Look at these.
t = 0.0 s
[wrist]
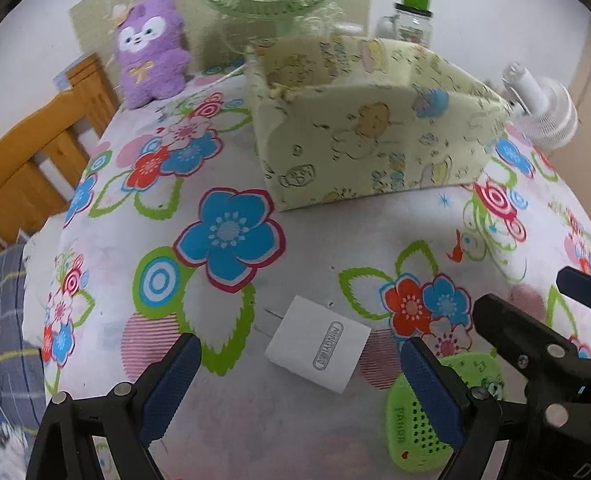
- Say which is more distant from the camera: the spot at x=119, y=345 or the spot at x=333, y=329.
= spot at x=119, y=345
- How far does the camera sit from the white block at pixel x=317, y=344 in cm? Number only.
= 12.3
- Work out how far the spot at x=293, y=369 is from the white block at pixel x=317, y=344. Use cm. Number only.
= 1.8
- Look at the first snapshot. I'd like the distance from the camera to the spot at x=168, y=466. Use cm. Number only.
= 10.1
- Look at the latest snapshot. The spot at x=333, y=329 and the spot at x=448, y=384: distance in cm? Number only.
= 6.9
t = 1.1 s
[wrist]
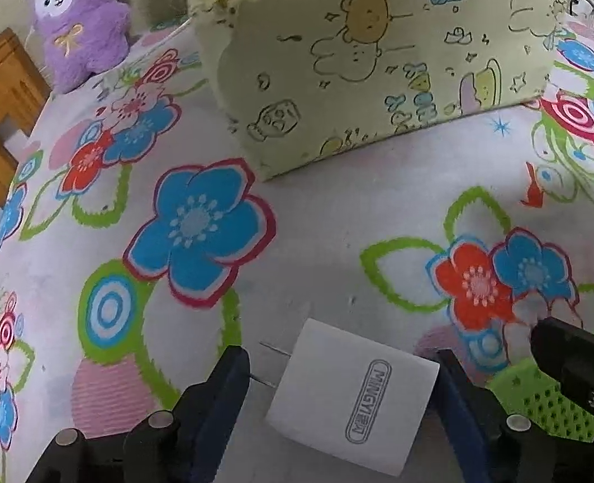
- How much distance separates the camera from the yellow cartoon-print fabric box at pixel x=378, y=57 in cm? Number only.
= 13.0
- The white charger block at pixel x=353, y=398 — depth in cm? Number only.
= 9.4
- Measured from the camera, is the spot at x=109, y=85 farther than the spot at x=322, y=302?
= Yes
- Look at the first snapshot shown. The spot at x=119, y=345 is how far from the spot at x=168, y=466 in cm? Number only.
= 9.5
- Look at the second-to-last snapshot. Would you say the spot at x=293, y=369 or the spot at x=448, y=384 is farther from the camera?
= spot at x=293, y=369
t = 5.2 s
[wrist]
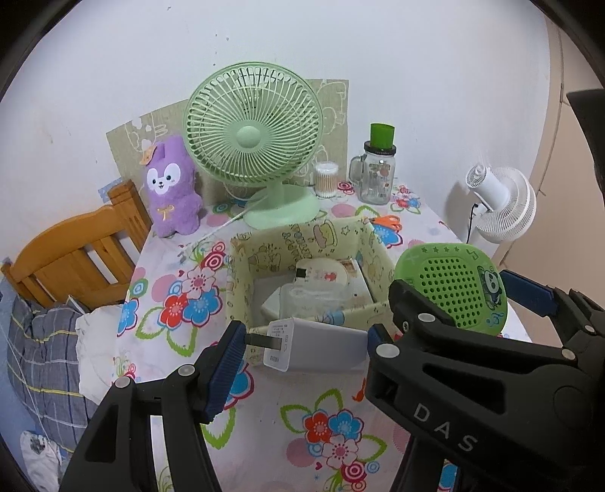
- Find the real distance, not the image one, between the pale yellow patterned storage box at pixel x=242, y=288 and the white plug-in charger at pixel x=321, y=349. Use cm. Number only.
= 20.2
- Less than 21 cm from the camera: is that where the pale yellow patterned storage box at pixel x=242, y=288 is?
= No
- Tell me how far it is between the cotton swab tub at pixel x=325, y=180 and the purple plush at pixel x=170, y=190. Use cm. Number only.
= 35.4
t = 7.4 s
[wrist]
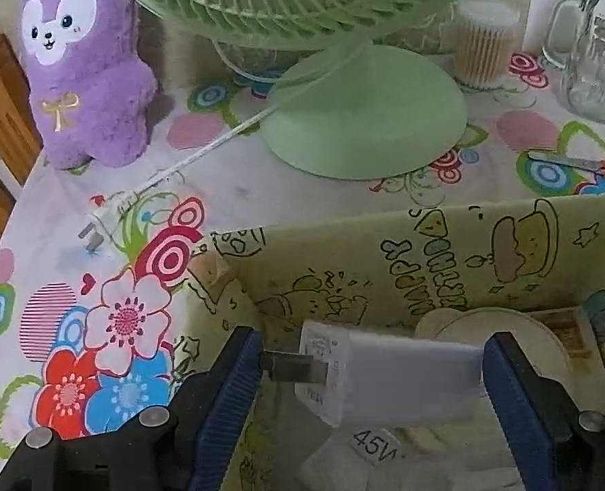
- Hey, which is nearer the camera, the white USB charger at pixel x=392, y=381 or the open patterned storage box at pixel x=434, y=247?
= white USB charger
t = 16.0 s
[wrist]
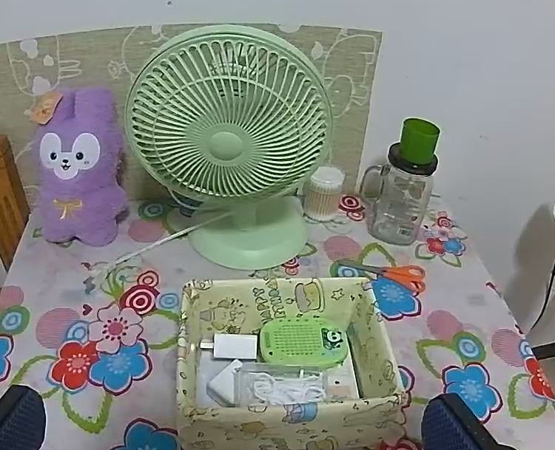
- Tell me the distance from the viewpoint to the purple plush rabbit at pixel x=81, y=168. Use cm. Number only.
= 57.5
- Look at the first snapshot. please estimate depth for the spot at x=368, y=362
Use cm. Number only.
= 13.7
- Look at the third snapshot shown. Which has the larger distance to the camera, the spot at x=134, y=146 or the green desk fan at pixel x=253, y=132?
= spot at x=134, y=146
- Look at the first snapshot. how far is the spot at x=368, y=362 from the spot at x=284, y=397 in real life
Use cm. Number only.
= 5.5
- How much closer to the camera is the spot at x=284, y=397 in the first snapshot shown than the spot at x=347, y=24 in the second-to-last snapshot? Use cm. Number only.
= 7.0
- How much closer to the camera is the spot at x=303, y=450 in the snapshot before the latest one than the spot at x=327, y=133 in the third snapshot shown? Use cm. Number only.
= 32.6
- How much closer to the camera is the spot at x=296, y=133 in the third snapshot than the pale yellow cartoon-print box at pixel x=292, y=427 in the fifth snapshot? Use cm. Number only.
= 6.7
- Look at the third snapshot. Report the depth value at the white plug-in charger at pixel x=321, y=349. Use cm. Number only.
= 10.2
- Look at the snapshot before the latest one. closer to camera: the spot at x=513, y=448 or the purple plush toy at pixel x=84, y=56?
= spot at x=513, y=448
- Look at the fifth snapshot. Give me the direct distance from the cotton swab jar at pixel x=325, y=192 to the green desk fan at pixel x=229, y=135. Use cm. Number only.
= 27.3
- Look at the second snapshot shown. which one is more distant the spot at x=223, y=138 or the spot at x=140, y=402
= spot at x=223, y=138
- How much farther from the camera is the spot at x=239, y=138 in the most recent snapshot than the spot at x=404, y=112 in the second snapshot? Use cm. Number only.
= 28.5
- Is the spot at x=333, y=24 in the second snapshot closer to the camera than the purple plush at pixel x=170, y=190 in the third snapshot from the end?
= Yes
